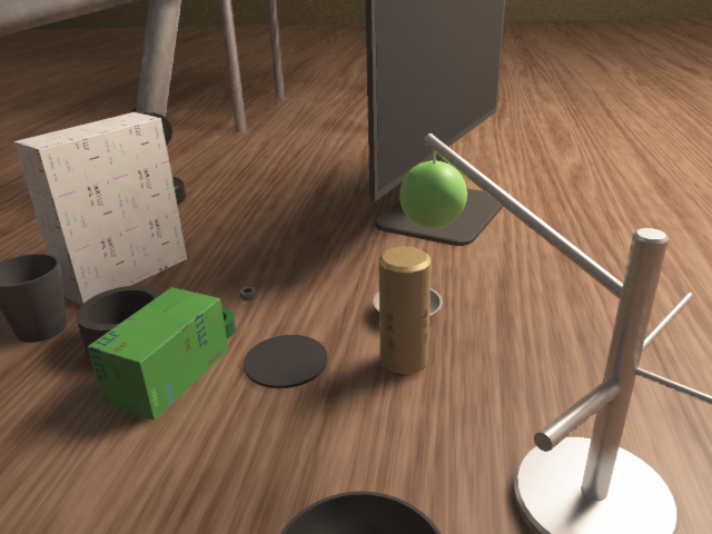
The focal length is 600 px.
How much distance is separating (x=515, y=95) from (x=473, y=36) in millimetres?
903

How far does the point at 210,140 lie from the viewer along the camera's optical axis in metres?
1.480

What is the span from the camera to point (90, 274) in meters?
0.788

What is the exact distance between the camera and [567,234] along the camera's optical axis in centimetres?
94.5

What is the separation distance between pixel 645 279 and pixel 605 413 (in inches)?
4.52

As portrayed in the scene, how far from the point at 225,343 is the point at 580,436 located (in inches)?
15.34

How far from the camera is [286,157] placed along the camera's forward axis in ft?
4.401

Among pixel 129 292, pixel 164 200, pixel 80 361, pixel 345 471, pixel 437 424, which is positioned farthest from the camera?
pixel 164 200

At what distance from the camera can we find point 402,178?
0.839 meters

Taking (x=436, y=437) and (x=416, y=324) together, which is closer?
(x=436, y=437)

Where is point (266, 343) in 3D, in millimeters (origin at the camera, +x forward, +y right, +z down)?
(703, -105, 90)

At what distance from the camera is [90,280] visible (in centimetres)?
79.1

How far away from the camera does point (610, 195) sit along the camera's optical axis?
1082 mm

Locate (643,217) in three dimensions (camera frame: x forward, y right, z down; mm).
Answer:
(992, 478, -82)

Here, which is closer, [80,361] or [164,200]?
[80,361]

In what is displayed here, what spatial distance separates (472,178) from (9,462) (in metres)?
0.491

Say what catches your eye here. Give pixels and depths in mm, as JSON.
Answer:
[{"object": "coaster", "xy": [285, 362], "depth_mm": 669}, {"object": "can", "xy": [404, 309], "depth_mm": 603}, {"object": "cup", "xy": [35, 298], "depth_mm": 696}, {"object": "ball", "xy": [433, 195], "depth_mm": 479}]

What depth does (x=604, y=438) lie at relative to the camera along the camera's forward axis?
0.449 meters
